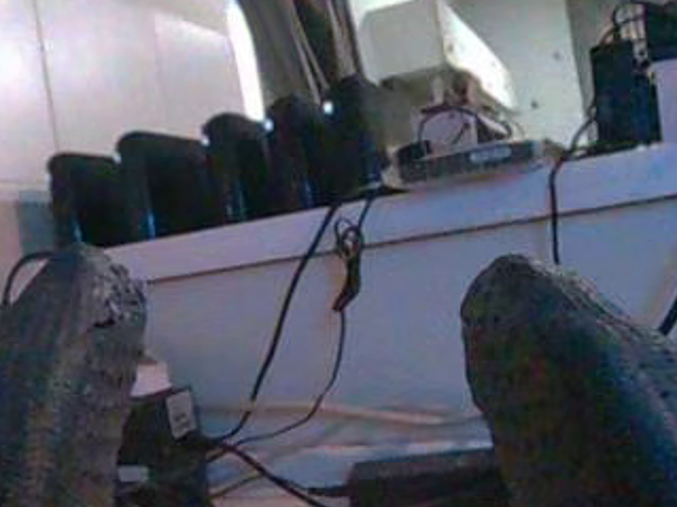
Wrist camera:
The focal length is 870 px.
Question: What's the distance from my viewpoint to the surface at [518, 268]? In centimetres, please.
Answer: 10.4

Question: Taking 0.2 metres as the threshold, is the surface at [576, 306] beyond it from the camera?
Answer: Nope

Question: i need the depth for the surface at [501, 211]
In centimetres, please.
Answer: 64.4

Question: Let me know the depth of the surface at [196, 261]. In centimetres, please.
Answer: 73.6

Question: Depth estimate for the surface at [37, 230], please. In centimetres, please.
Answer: 88.2

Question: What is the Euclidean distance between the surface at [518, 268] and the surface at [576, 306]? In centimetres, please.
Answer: 1.7

